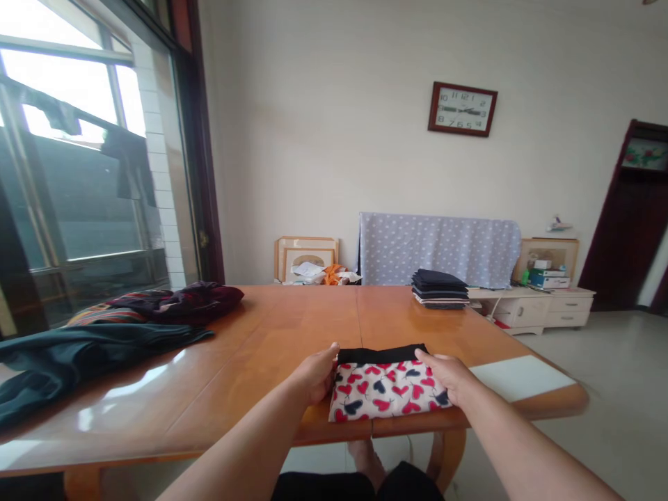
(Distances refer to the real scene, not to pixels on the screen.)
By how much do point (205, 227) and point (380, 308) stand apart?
1.375 m

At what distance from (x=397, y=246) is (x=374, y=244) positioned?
7.19 inches

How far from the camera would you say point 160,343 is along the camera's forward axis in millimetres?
618

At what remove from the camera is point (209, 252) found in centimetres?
171.6

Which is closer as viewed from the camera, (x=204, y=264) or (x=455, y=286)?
(x=455, y=286)

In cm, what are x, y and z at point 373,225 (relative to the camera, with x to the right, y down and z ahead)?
(30.2, -23.8, 156.6)

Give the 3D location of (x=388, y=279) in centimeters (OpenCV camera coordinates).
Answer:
(44.4, 30.5, 167.9)

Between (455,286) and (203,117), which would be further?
(203,117)

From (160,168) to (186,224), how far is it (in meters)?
0.443

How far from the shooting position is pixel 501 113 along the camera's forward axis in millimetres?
1543

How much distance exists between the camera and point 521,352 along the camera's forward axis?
1.533 ft

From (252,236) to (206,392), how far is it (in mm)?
1606

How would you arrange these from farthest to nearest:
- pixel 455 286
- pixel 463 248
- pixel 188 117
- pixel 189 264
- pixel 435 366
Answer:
pixel 189 264 > pixel 463 248 > pixel 188 117 > pixel 455 286 > pixel 435 366

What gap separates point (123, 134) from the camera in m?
2.405

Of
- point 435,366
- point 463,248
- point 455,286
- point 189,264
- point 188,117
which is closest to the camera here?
point 435,366

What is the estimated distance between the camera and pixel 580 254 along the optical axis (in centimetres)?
182.9

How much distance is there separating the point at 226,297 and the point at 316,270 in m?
0.964

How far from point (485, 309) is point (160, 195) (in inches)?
111.21

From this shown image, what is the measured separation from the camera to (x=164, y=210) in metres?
1.684

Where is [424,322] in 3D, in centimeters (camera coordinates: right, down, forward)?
(30.7, 31.9, 68.0)

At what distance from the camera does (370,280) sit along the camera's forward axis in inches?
67.04

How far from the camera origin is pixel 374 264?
163.5 cm

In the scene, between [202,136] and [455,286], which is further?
[202,136]
